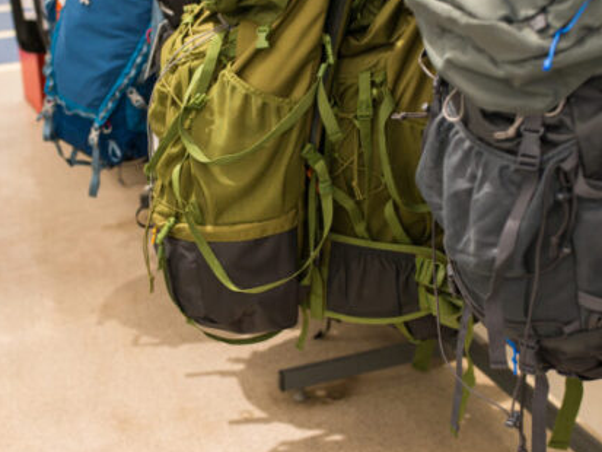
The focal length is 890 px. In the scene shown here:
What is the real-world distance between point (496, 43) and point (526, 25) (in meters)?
0.05

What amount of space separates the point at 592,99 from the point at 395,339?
161 cm

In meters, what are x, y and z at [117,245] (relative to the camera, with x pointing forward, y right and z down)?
(3.43, -0.72, 0.08)

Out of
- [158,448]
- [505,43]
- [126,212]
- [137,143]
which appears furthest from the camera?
[126,212]

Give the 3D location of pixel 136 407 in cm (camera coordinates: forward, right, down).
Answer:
(255, -47, 52)

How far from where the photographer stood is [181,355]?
9.14 ft

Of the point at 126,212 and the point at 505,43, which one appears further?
the point at 126,212

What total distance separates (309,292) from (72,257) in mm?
1552

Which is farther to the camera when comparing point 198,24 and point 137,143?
point 137,143

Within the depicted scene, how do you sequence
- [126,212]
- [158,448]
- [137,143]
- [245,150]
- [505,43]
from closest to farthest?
[505,43], [245,150], [158,448], [137,143], [126,212]

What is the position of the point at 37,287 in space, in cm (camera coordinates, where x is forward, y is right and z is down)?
(314, -95, 22)

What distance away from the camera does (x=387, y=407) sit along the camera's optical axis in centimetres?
258

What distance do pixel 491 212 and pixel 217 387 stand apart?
4.66 ft

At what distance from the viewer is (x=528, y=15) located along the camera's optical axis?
1.28m

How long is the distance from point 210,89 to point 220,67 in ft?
0.17

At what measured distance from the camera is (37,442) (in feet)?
7.93

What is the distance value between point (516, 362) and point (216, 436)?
43.7 inches

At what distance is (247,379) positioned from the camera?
2681mm

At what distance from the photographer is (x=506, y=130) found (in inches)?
54.9

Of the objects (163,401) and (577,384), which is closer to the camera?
(577,384)

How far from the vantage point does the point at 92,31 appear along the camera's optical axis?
260 cm

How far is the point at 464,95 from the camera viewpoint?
4.69 feet

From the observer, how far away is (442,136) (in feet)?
5.02
